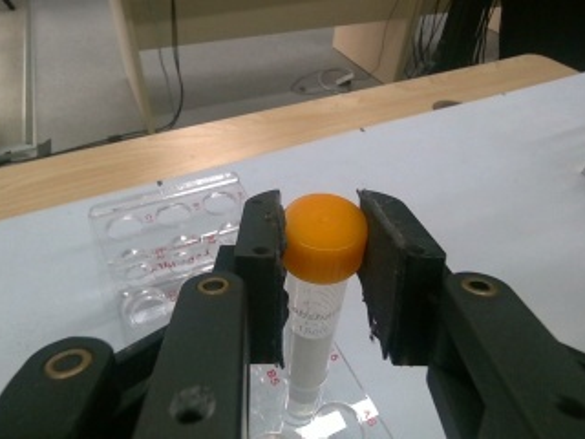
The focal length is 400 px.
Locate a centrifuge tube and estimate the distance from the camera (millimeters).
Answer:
[313, 310], 100 millimeters

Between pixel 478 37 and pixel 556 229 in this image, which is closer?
pixel 556 229

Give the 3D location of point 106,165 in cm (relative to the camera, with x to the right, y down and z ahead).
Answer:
(-17.4, -5.1, 36.5)

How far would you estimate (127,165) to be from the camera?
365 millimetres

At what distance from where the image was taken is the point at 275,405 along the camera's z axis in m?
0.120

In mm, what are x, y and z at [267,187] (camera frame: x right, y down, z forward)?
(-20, -26, 323)

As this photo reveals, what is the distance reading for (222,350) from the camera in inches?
2.22

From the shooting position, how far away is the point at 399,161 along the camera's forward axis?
358 mm

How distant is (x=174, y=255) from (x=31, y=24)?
9.775 feet

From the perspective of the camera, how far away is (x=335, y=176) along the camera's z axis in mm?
337

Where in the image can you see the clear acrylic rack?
[167, 247]

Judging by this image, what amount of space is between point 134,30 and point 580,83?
4.214 feet

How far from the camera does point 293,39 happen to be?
235.0 centimetres

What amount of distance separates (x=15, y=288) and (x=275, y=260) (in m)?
0.239

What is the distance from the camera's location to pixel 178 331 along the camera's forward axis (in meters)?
0.060

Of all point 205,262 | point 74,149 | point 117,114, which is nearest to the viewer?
point 205,262

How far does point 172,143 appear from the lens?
394 mm

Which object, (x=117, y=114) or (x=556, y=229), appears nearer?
(x=556, y=229)

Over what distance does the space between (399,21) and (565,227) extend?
63.80 inches
